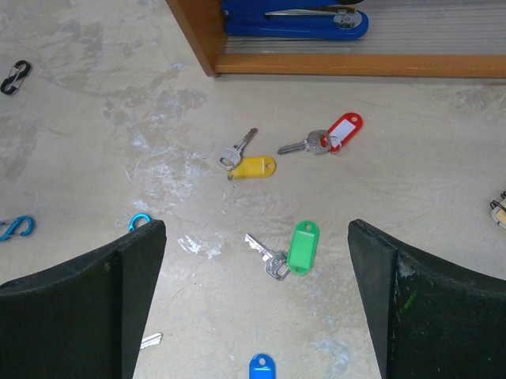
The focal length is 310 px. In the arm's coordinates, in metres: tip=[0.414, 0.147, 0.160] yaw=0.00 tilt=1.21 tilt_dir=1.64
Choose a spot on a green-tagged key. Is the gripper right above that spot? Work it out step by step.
Green-tagged key: pixel (301, 246)
Spot straight below the gripper: (287, 258)
Gap right in the image ≈ 0.013 m
Gap up in the image ≈ 0.010 m
Image right, in the arm's axes = (cos(yaw), sin(yaw)) = (cos(0.00), sin(0.00)) = (1.000, 0.000)
Image up, in the arm's axes = (-sin(yaw), cos(yaw)) = (0.000, 1.000)
Move = gap right × image right + gap up × image up = 0.013 × (1.000, 0.000) + 0.010 × (0.000, 1.000) = (0.013, 0.010) m
Target = tip + move = (0.414, 0.147) + (0.013, 0.010) = (0.427, 0.157) m
Distance to move = √(0.013² + 0.010²) = 0.016 m
Lined up (within 0.02 m)? 0.016 < 0.02, so yes
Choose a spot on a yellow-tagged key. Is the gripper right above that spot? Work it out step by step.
Yellow-tagged key: pixel (251, 166)
Spot straight below the gripper: (287, 258)
Gap right in the image ≈ -0.032 m
Gap up in the image ≈ 0.090 m
Image right, in the arm's axes = (cos(yaw), sin(yaw)) = (cos(0.00), sin(0.00)) = (1.000, 0.000)
Image up, in the arm's axes = (-sin(yaw), cos(yaw)) = (0.000, 1.000)
Move = gap right × image right + gap up × image up = -0.032 × (1.000, 0.000) + 0.090 × (0.000, 1.000) = (-0.032, 0.090) m
Target = tip + move = (0.414, 0.147) + (-0.032, 0.090) = (0.382, 0.237) m
Distance to move = √((-0.032)² + 0.090²) = 0.096 m
Lined up (within 0.02 m)? 0.096 ≥ 0.02, so no
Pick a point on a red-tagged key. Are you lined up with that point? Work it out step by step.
Red-tagged key: pixel (340, 132)
Spot straight below the gripper: (287, 258)
Gap right in the image ≈ 0.056 m
Gap up in the image ≈ 0.120 m
Image right, in the arm's axes = (cos(yaw), sin(yaw)) = (cos(0.00), sin(0.00)) = (1.000, 0.000)
Image up, in the arm's axes = (-sin(yaw), cos(yaw)) = (0.000, 1.000)
Move = gap right × image right + gap up × image up = 0.056 × (1.000, 0.000) + 0.120 × (0.000, 1.000) = (0.056, 0.120) m
Target = tip + move = (0.414, 0.147) + (0.056, 0.120) = (0.470, 0.267) m
Distance to move = √(0.056² + 0.120²) = 0.132 m
Lined up (within 0.02 m)? 0.132 ≥ 0.02, so no
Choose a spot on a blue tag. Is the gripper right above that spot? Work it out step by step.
Blue tag: pixel (262, 368)
Spot straight below the gripper: (287, 258)
Gap right in the image ≈ -0.025 m
Gap up in the image ≈ -0.091 m
Image right, in the arm's axes = (cos(yaw), sin(yaw)) = (cos(0.00), sin(0.00)) = (1.000, 0.000)
Image up, in the arm's axes = (-sin(yaw), cos(yaw)) = (0.000, 1.000)
Move = gap right × image right + gap up × image up = -0.025 × (1.000, 0.000) + (-0.091) × (0.000, 1.000) = (-0.025, -0.091) m
Target = tip + move = (0.414, 0.147) + (-0.025, -0.091) = (0.389, 0.056) m
Distance to move = √((-0.025)² + (-0.091)²) = 0.094 m
Lined up (within 0.02 m)? 0.094 ≥ 0.02, so no
